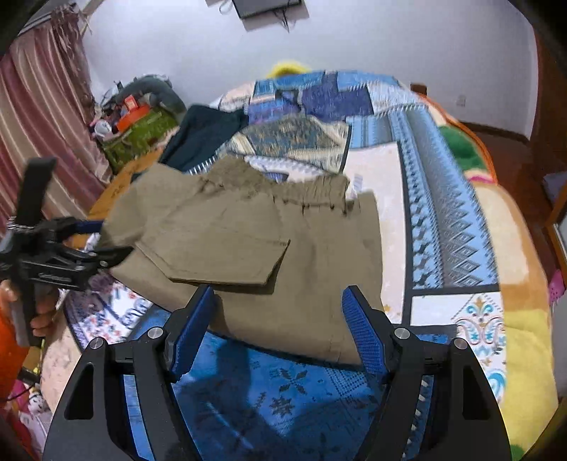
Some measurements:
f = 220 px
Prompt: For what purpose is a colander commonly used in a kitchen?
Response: A colander is commonly used to drain water from foods such as pasta or rinsed vegetables.

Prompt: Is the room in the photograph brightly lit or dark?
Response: The room is brightly lit.

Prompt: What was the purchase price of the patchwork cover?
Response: The purchase price of the patchwork cover cannot be determined from the photograph.

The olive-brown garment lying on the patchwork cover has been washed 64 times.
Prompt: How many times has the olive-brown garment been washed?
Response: The olive-brown garment has been washed 64 times.

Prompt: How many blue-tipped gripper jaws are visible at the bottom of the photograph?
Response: Two blue-tipped gripper jaws are visible.

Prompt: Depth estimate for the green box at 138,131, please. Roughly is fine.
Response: 1196 millimeters

